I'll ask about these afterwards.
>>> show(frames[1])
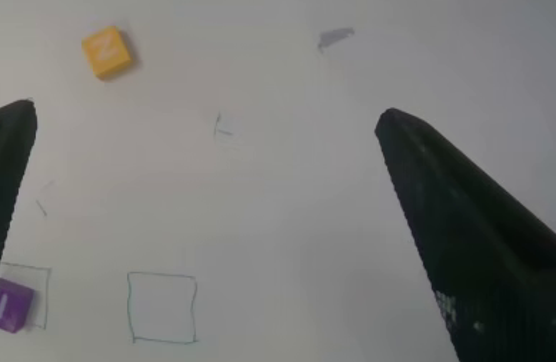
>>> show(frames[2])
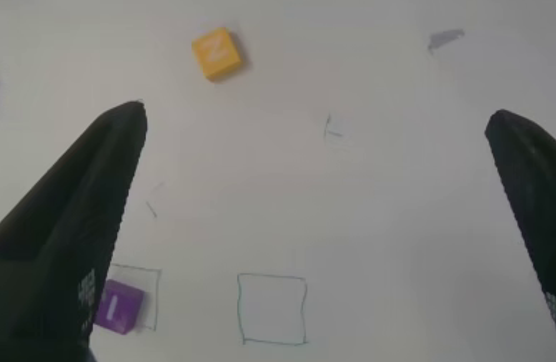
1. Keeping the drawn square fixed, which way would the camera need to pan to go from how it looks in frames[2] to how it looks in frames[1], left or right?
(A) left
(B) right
B
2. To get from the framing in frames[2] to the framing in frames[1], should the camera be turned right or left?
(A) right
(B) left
A
